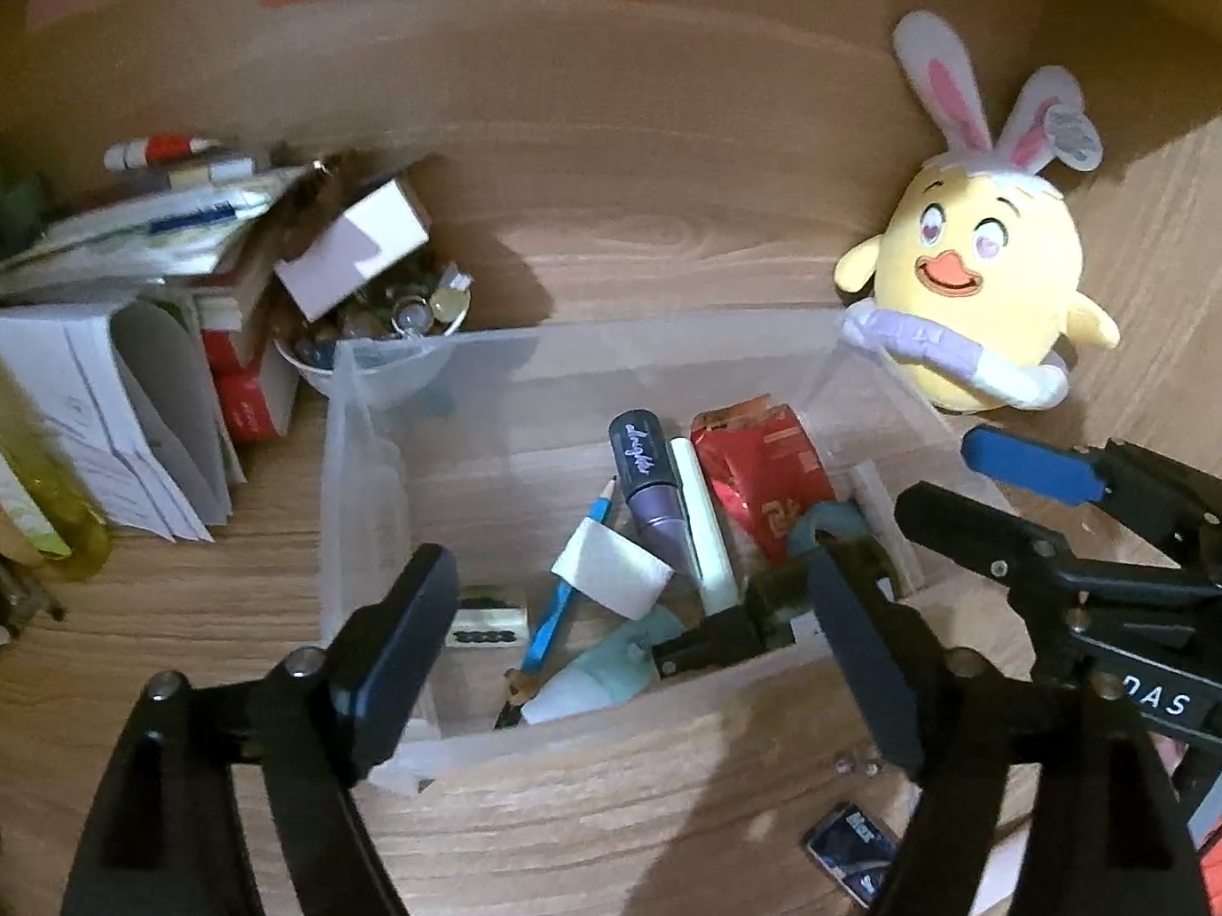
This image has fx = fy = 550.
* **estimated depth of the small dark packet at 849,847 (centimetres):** 14.5
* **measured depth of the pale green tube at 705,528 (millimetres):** 236
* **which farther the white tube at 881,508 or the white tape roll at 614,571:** white tube
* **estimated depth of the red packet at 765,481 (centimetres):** 25.5
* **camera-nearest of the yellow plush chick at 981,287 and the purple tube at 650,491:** purple tube
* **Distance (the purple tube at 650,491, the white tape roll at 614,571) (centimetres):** 5.6
